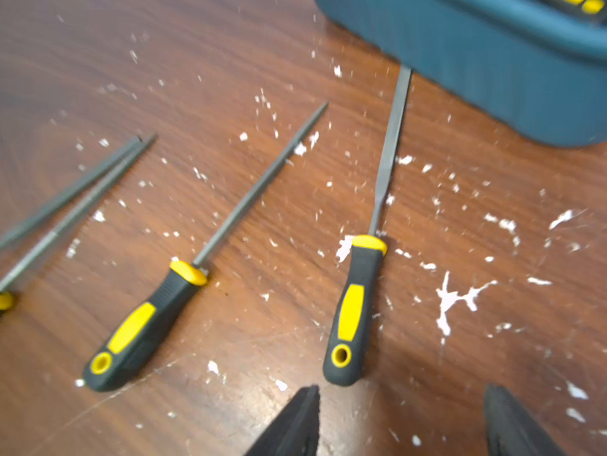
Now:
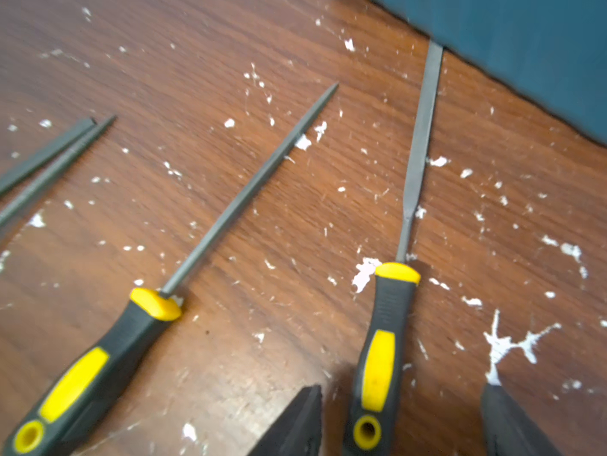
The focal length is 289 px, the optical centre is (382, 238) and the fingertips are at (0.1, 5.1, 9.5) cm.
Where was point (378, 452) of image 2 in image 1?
[348, 368]
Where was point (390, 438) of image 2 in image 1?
[358, 361]
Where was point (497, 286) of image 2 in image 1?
[448, 254]
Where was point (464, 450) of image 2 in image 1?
[418, 376]
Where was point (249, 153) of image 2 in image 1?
[259, 159]
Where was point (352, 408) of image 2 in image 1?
[331, 339]
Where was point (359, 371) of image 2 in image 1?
[337, 314]
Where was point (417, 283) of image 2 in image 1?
[384, 251]
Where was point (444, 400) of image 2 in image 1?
[404, 340]
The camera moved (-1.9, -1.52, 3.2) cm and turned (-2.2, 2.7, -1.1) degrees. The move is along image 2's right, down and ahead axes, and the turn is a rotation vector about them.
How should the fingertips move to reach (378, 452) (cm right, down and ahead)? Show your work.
Match in image 1: (348, 368)
Lens distortion: small
Corrected for the turn = (348, 368) rotated by (2.2, -2.7, 1.1) degrees = (332, 355)
Parallax in y = 355 - 452 = -97 px
Pixels from centre = 355 - 238 = 117 px
Depth = (focal length * move down - pixels from centre * move ahead) / parallax = (289 * (-1.52) - 117 * 3.2) / (-97) = (-439.28 - 374.4) / (-97) = -813.68 / (-97) = 8.4 cm
Right of the camera ≈ -0.1 cm
Down from the camera ≈ 5.8 cm
Offset = (right, down, depth) - fingertips = (-0.1, 5.8, 8.4) - (0.1, 5.1, 9.5) = (-0.2, 0.7, -1.1) cm
Between the fingers? yes
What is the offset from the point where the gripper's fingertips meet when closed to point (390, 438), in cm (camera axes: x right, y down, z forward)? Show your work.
Match in image 1: (358, 361)
Lens distortion: small
Corrected for the turn = (358, 361) rotated by (2.2, -2.7, 1.1) degrees = (342, 348)
Parallax in y = 348 - 438 = -90 px
Pixels from centre = 348 - 238 = 110 px
Depth = (focal length * move down - pixels from centre * move ahead) / parallax = (289 * (-1.52) - 110 * 3.2) / (-90) = (-439.28 - 352) / (-90) = -791.28 / (-90) = 8.8 cm
Right of the camera ≈ 0.2 cm
Down from the camera ≈ 5.7 cm
Offset = (right, down, depth) - fingertips = (0.2, 5.7, 8.8) - (0.1, 5.1, 9.5) = (0.1, 0.6, -0.7) cm
Between the fingers? yes
